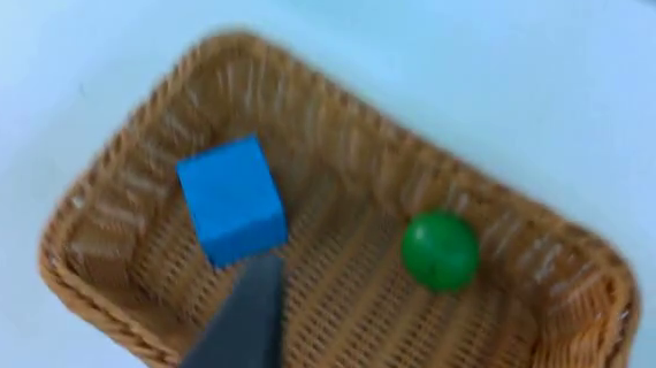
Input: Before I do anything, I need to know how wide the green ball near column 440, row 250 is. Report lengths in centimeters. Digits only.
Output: 4.3
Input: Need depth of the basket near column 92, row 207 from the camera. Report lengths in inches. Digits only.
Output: 15.8
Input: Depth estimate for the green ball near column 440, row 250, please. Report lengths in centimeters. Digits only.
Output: 39.2
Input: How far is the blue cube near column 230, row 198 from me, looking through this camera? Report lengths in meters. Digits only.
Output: 0.390
